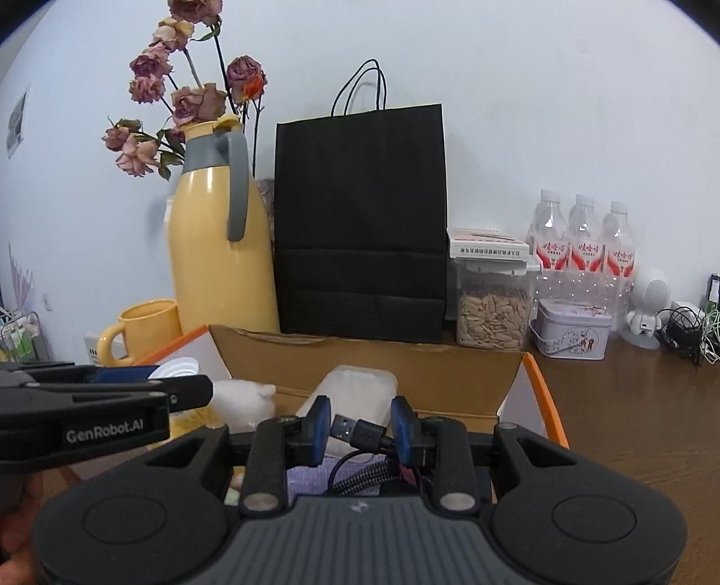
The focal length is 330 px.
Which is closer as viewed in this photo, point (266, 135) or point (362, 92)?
point (362, 92)

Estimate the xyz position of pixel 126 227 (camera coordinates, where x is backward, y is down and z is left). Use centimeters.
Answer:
(-71.1, -26.4, 63.1)

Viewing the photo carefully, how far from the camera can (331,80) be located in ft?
1.545

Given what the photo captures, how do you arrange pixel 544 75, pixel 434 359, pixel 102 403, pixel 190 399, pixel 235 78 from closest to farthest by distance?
pixel 102 403, pixel 190 399, pixel 434 359, pixel 235 78, pixel 544 75

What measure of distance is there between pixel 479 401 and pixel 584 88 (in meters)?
0.537

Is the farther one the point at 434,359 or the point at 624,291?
the point at 624,291

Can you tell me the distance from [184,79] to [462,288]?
74.5cm

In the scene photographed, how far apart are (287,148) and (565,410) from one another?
1.624ft

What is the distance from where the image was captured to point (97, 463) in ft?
0.680

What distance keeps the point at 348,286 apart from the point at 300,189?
6.30 inches

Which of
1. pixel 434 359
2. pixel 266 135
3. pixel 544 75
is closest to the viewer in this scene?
pixel 434 359

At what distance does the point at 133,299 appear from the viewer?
0.781m

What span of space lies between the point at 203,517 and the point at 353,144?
461 millimetres

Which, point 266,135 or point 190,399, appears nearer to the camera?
point 190,399

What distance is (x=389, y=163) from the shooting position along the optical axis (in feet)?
1.319

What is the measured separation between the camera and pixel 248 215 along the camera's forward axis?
0.362m

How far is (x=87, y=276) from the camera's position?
83.2 centimetres

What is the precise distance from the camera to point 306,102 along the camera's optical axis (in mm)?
496

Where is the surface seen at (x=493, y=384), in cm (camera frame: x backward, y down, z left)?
(-27.5, 5.2, -11.7)

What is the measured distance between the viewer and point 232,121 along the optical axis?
0.314 m

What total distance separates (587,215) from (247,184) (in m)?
0.481

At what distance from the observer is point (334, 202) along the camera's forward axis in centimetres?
44.7

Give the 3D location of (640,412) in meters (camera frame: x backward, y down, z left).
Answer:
(-0.258, 0.095, -0.303)
